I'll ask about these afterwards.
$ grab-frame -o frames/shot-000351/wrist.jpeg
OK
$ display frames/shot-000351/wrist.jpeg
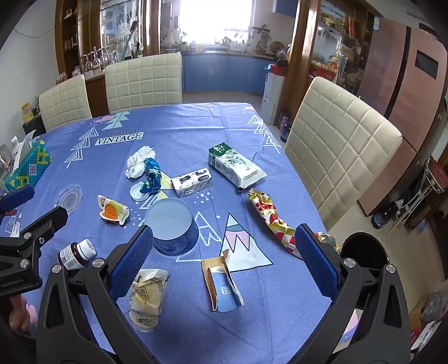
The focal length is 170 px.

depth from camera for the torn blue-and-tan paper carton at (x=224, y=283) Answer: Around 21.1 centimeters.
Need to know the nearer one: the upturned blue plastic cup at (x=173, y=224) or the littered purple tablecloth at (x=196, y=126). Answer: The upturned blue plastic cup.
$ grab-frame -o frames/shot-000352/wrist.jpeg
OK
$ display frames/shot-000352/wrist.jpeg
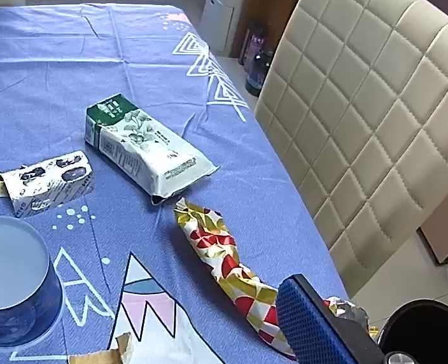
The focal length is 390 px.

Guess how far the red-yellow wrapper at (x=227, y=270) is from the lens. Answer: Around 26.6 centimeters.
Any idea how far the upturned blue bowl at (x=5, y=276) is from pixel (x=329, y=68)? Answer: Around 52.8 centimeters.
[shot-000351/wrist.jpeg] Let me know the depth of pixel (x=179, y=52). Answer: Around 242.0 centimeters.
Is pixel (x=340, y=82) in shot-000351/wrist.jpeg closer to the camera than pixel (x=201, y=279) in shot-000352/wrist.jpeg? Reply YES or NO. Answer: NO.
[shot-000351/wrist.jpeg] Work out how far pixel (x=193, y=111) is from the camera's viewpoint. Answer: Around 56.6 centimeters.
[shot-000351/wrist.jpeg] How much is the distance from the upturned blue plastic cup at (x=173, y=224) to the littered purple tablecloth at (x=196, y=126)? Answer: Around 34.7 centimeters.
